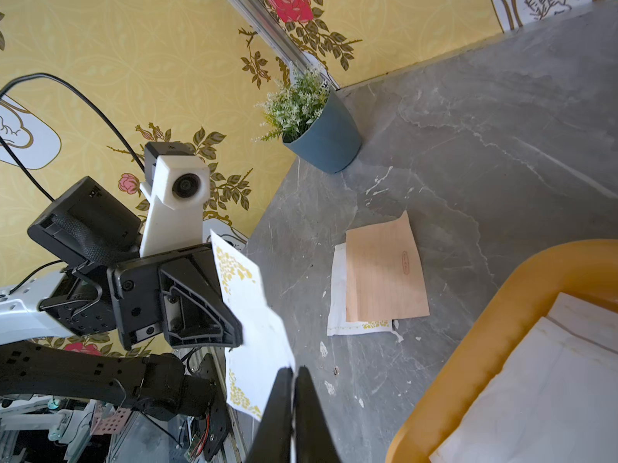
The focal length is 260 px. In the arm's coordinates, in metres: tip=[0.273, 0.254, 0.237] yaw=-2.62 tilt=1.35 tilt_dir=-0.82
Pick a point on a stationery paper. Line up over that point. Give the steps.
Stationery paper: at (254, 362)
Spot straight below the gripper: (484, 452)
Offset right in the image ~ -0.064 m
Offset up in the image ~ 0.031 m
Image right, in the arm's axes = (cos(yaw), sin(yaw)) = (cos(-2.62), sin(-2.62)) = (-0.867, -0.498)
Image up, in the arm's axes = (-sin(yaw), cos(yaw)) = (0.498, -0.867)
Move = offset right * image right + offset up * image up = -0.064 * (-0.867, -0.498) + 0.031 * (0.498, -0.867) = (0.071, 0.005) m
Goal = tip + move = (0.273, 0.254) + (0.071, 0.005) = (0.344, 0.259) m
Distance to move = sqrt(0.071**2 + 0.005**2) = 0.071 m
Already lined up (within 0.02 m)? 0.071 >= 0.02, so no
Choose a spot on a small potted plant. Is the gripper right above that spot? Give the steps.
Small potted plant: at (306, 113)
Spot straight below the gripper: (484, 452)
Offset right in the image ~ -0.039 m
Offset up in the image ~ 0.433 m
Image right, in the arm's axes = (cos(yaw), sin(yaw)) = (cos(-2.62), sin(-2.62)) = (-0.867, -0.498)
Image up, in the arm's axes = (-sin(yaw), cos(yaw)) = (0.498, -0.867)
Move = offset right * image right + offset up * image up = -0.039 * (-0.867, -0.498) + 0.433 * (0.498, -0.867) = (0.249, -0.356) m
Goal = tip + move = (0.273, 0.254) + (0.249, -0.356) = (0.522, -0.102) m
Distance to move = sqrt(0.249**2 + (-0.356)**2) = 0.434 m
Lined up (within 0.02 m)? 0.434 >= 0.02, so no
